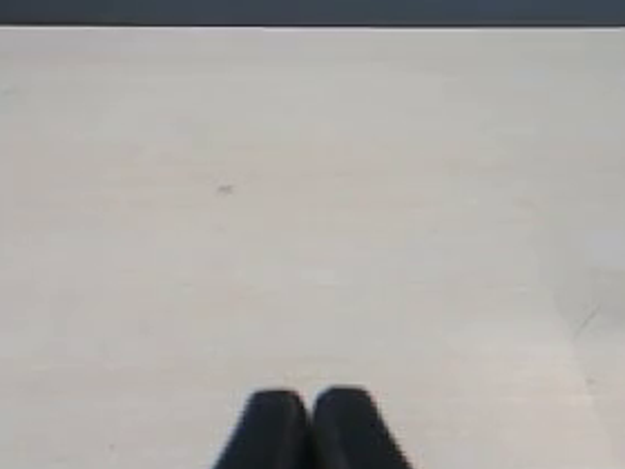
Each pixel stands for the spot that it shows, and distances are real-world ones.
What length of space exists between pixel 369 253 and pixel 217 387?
11.1 cm

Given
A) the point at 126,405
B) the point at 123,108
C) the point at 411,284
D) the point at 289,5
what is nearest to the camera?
the point at 126,405

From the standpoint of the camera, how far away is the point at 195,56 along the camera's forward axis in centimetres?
66.5

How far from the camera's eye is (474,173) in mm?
557

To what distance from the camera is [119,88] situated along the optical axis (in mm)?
630

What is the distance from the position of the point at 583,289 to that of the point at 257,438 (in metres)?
0.40

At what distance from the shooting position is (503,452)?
39.5 centimetres

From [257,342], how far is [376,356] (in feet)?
0.16

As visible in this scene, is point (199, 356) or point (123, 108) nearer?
point (199, 356)

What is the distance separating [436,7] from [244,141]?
18.66 inches

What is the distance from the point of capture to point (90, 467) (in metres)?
0.38

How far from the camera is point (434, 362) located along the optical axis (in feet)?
1.43

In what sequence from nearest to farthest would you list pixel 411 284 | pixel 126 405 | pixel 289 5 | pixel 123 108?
pixel 126 405 → pixel 411 284 → pixel 123 108 → pixel 289 5

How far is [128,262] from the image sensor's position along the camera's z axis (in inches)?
19.13

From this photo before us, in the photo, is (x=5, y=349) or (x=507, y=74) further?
(x=507, y=74)

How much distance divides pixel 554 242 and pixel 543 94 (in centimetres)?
15.2

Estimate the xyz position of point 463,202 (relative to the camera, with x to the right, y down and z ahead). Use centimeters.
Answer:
(7.3, -1.6, 53.5)

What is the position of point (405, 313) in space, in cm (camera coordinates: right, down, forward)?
(3.9, 3.3, 46.0)

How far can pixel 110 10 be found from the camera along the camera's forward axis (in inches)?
39.41

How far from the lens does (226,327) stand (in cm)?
45.0

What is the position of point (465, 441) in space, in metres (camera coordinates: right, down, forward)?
(0.055, 0.074, 0.398)

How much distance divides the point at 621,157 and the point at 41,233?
0.30 m

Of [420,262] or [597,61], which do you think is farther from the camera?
[597,61]
